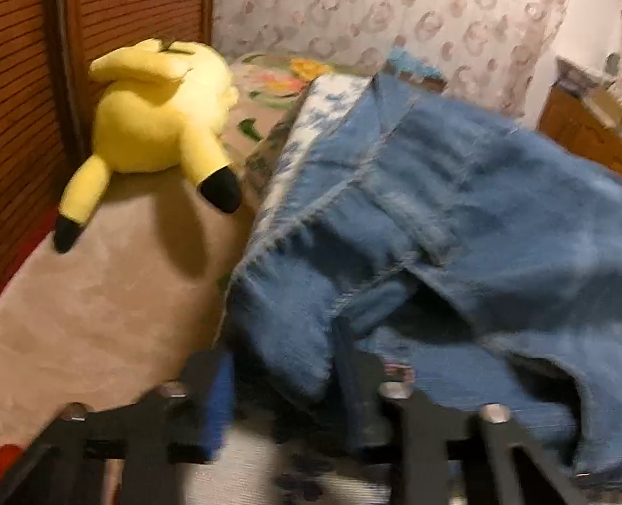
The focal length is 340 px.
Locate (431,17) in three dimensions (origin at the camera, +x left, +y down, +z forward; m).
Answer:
(-0.747, -1.376, 1.577)

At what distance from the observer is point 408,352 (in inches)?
5.12

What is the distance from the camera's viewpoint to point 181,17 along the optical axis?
31.01 inches

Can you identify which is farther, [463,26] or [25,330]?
[463,26]

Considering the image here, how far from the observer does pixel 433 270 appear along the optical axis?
133mm

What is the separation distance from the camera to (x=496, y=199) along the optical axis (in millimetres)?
153

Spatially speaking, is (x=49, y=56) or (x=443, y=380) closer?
(x=443, y=380)

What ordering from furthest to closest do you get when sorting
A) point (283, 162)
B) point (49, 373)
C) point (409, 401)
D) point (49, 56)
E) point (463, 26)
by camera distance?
point (463, 26), point (49, 56), point (49, 373), point (283, 162), point (409, 401)

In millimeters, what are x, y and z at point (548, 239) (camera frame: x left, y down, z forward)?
(-123, -6, 144)

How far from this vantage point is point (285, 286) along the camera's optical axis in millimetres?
115

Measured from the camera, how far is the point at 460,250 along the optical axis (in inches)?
5.50

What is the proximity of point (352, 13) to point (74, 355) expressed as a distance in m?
2.08

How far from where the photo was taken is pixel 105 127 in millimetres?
411

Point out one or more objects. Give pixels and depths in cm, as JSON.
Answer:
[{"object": "yellow plush toy", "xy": [161, 122], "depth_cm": 42.1}, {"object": "beige bedding", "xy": [72, 314], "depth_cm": 33.7}]

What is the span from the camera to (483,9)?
1.45 m

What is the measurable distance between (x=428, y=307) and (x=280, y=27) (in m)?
2.11

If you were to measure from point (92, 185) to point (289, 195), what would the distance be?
397 millimetres

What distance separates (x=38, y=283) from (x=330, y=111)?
1.392 ft
